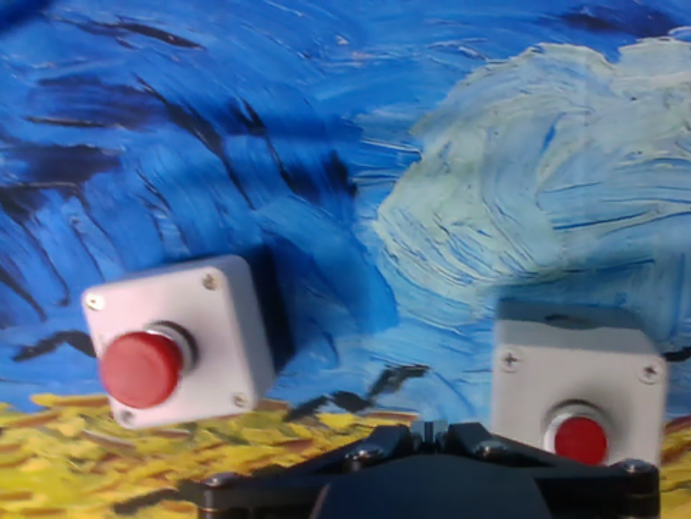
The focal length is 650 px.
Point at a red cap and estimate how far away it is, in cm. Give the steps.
Location: (143, 358)
Endpoints: (101, 360), (178, 379)
Size in the image = √((178 - 101)² + (379 - 360)²) = 79 px
Actual size ≈ 3.4 cm
Distance = focal length · actual size / size in the image = 650 · 3.4 / 79 = 28.0 cm
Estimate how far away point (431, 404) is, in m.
0.376
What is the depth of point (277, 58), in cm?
34.7
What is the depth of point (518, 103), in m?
0.343
